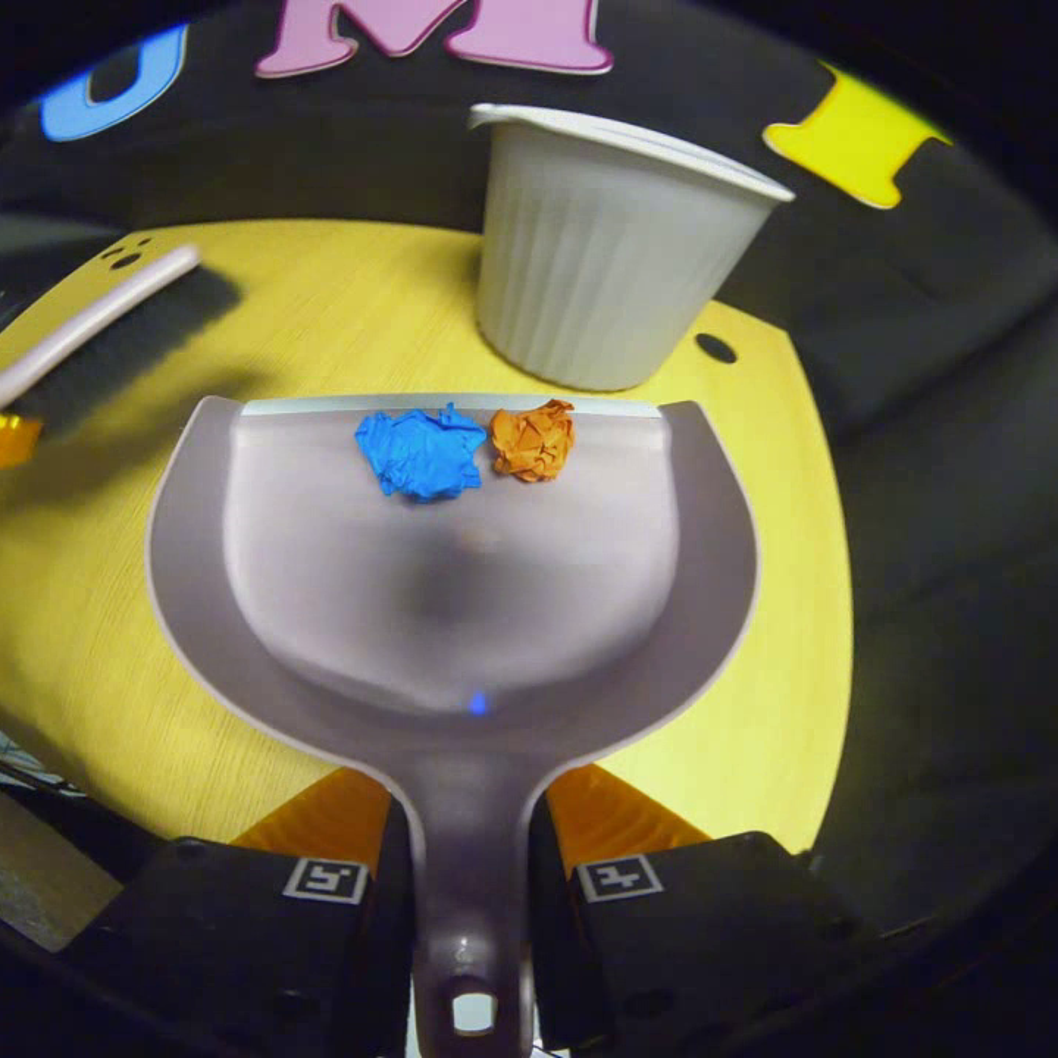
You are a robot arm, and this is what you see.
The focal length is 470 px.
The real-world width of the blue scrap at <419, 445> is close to 41 millimeters.
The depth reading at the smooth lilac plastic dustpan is 167 millimeters.
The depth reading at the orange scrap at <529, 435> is 173 millimeters.
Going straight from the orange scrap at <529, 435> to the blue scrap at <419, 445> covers 42 millimeters.
